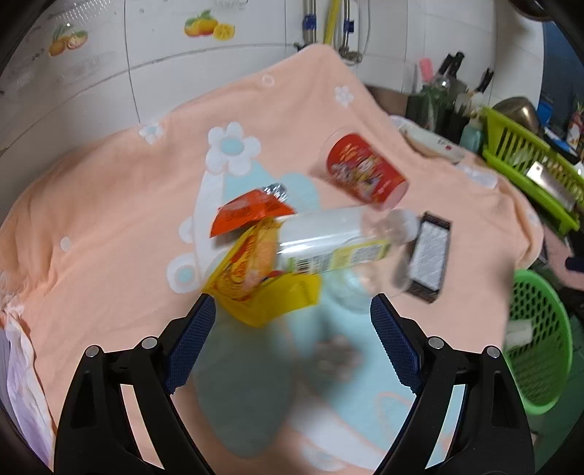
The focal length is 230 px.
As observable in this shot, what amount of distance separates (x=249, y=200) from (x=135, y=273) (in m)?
0.166

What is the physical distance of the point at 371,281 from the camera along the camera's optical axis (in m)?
0.217

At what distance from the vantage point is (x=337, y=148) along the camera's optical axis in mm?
289

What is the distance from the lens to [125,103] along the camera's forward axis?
0.219 metres

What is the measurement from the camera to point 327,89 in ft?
1.258

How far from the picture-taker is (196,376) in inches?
5.81

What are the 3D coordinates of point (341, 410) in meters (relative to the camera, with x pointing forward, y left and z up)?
(0.131, -0.036, -0.133)

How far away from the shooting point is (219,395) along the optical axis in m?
0.138

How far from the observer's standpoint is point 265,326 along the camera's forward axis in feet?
0.607

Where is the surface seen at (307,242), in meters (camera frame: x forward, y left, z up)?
(0.204, -0.012, -0.006)

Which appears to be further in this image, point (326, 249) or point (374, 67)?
point (374, 67)

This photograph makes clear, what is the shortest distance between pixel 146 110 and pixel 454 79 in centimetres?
91.5

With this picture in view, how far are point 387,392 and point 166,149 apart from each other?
1.291 feet

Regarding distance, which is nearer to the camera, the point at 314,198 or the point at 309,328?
the point at 309,328

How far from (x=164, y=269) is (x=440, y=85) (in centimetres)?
78.6

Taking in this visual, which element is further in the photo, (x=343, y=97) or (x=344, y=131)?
(x=343, y=97)

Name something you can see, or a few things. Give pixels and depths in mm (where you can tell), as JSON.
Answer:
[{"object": "orange wrapper", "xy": [248, 214], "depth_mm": 216}, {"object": "clear plastic bottle", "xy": [339, 238]}, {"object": "yellow wrapper", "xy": [262, 289], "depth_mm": 167}]

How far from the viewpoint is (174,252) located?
24.5cm
